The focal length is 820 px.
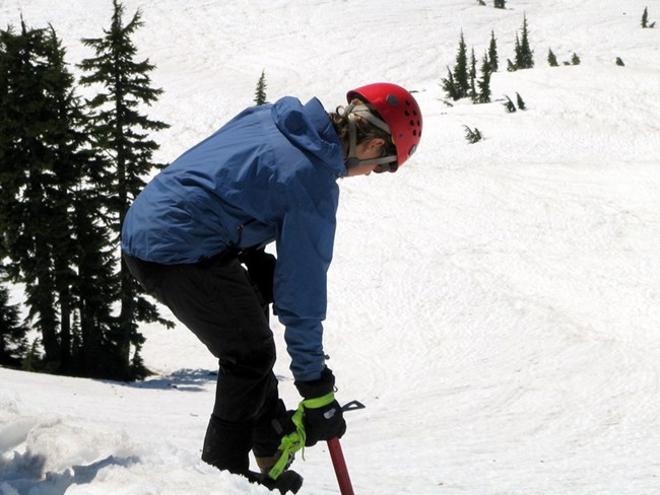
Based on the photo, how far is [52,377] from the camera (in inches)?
575

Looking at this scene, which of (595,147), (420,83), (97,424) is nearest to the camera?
(97,424)

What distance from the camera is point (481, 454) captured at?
29.8 ft

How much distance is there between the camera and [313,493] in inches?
207

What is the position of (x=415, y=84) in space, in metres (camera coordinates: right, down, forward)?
(5.43, -10.31, 51.94)

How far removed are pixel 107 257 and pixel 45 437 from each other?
17.1m

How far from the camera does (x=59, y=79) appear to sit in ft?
61.9

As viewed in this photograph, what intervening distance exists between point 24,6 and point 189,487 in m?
67.0

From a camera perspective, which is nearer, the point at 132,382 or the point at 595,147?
the point at 132,382

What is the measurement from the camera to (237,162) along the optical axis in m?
3.80

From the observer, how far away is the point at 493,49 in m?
52.2

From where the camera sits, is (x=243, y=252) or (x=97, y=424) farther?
(x=97, y=424)

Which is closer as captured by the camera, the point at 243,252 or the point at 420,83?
the point at 243,252

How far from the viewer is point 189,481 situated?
3.21m

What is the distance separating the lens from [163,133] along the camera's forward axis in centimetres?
3697

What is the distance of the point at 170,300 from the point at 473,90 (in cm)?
3640

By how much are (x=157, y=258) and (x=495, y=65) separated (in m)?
50.8

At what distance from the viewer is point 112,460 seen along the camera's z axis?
3.42 metres

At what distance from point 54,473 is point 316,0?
228ft

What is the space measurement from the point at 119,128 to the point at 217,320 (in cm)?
1654

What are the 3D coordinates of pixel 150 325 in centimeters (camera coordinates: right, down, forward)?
(-519, 225, 2378)

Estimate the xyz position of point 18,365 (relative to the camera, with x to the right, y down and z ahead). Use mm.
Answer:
(-8006, 3043, 21125)

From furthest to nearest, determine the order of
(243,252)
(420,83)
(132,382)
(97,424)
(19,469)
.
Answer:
(420,83), (132,382), (97,424), (243,252), (19,469)
